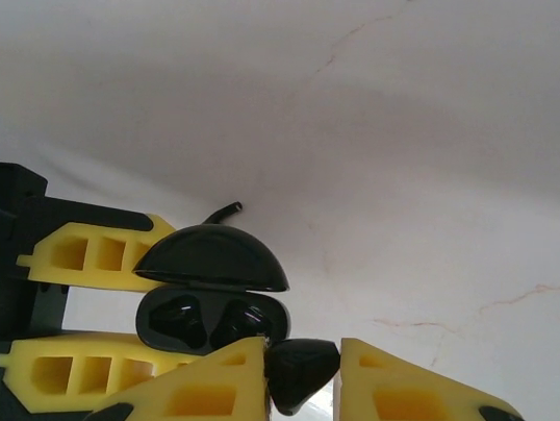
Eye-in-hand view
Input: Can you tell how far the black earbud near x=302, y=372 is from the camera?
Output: Along the camera's viewing axis, the black earbud near x=302, y=372 is 8.1 centimeters out.
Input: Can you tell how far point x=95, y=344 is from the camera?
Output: Along the camera's viewing axis, point x=95, y=344 is 12.5 centimeters out.
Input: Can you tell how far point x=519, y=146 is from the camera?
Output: Along the camera's viewing axis, point x=519, y=146 is 19.4 centimeters out.
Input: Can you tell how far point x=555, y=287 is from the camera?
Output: Along the camera's viewing axis, point x=555, y=287 is 18.4 centimeters out.
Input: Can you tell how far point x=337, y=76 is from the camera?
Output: Along the camera's viewing axis, point x=337, y=76 is 23.5 centimeters out.
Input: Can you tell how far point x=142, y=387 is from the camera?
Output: Along the camera's viewing axis, point x=142, y=387 is 7.0 centimeters out.
